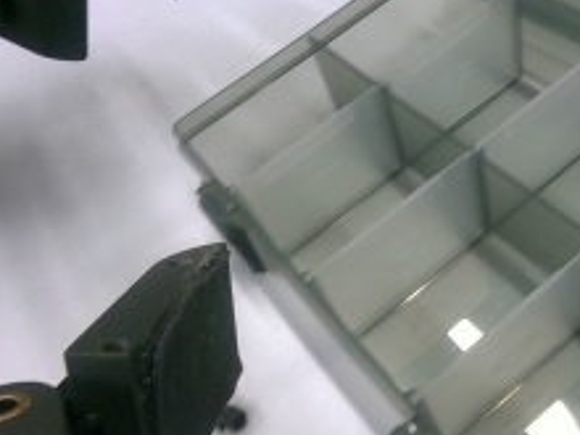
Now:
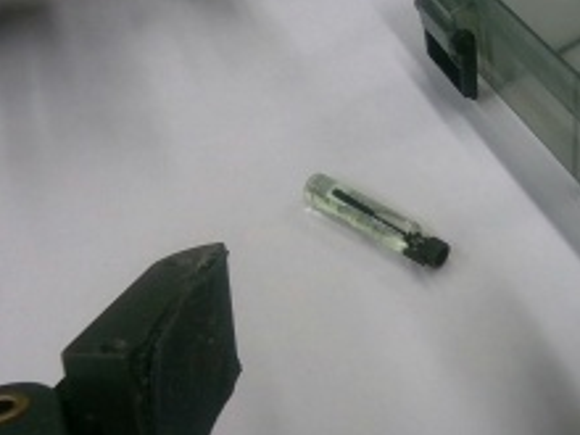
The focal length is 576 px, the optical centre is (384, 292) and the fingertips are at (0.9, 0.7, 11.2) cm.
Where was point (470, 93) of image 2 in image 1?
[259, 269]
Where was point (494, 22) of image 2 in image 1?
[254, 224]
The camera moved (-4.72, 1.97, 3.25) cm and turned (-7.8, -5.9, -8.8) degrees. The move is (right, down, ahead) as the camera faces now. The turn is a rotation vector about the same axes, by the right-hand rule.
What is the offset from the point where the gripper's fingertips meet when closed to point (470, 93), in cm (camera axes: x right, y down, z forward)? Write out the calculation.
In image 1: (259, 269)
Lens distortion: small
Without the rotation = (259, 269) rotated by (7.8, 5.9, 8.8) degrees = (329, 176)
Parallax in x = 329 - 470 = -141 px
Pixels from centre = 329 - 384 = -55 px
Depth = (focal length × move right - pixels from centre × move ahead) / parallax = (576 × (-4.72) - (-55) × 3.25) / (-141) = (-2718.72 - (-178.75)) / (-141) = -2539.97 / (-141) = 18.0 cm
Right of the camera = (x - centre x) × depth / focal length = (470 - 384) × 18.0 / 576 = 2.7 cm
Down from the camera = (y - centre y) × depth / focal length = (93 - 292) × 18.0 / 576 = -6.2 cm
Offset = (right, down, depth) - fingertips = (2.7, -6.2, 18.0) - (0.9, 0.7, 11.2) = (1.8, -6.9, 6.8) cm
If I closed now, would that point be between the fingertips? no
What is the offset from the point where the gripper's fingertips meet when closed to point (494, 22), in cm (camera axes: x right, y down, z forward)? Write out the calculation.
In image 1: (254, 224)
Lens distortion: small
Without the rotation = (254, 224) rotated by (7.8, 5.9, 8.8) degrees = (330, 130)
Parallax in x = 330 - 494 = -164 px
Pixels from centre = 330 - 384 = -54 px
Depth = (focal length × move right - pixels from centre × move ahead) / parallax = (576 × (-4.72) - (-54) × 3.25) / (-164) = (-2718.72 - (-175.5)) / (-164) = -2543.22 / (-164) = 15.5 cm
Right of the camera = (x - centre x) × depth / focal length = (494 - 384) × 15.5 / 576 = 3.0 cm
Down from the camera = (y - centre y) × depth / focal length = (22 - 292) × 15.5 / 576 = -7.3 cm
Offset = (right, down, depth) - fingertips = (3.0, -7.3, 15.5) - (0.9, 0.7, 11.2) = (2.1, -8.0, 4.3) cm
If I closed now, would that point be between the fingertips? no
